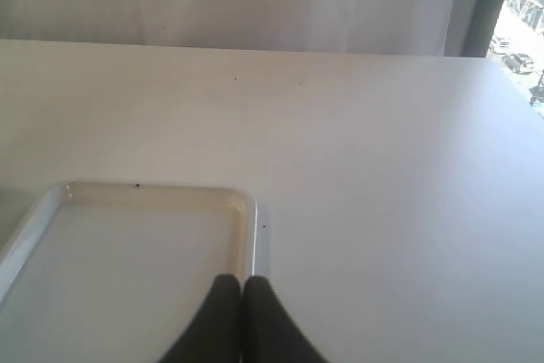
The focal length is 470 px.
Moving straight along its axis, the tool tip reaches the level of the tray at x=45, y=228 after 25.6 centimeters.
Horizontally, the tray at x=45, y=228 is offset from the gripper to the left.
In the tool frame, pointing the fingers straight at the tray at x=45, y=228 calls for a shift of 15.4 centimeters left and 8.5 centimeters down.
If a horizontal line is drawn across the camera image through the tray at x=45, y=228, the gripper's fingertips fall below it.
